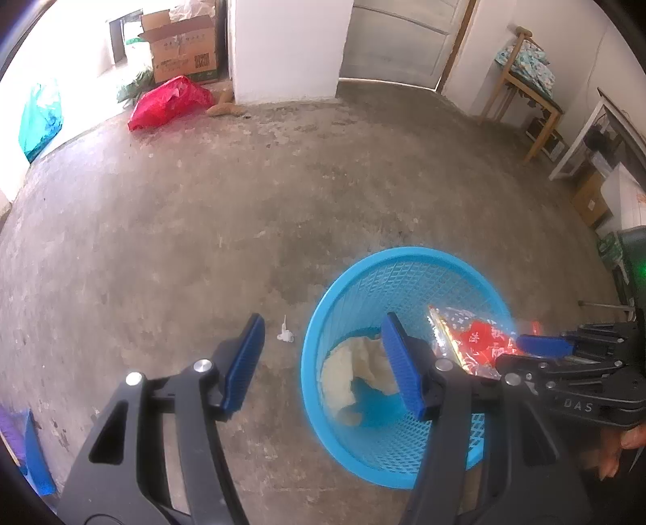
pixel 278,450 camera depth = 28.4 centimeters
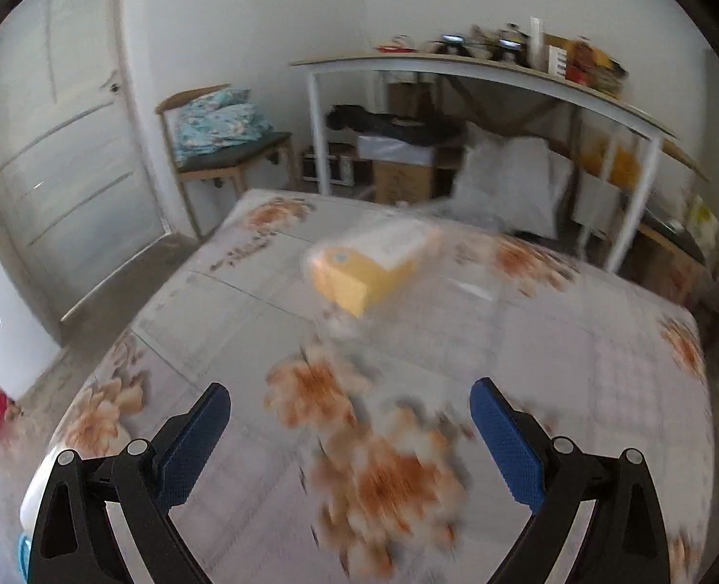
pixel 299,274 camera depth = 28.3 centimeters
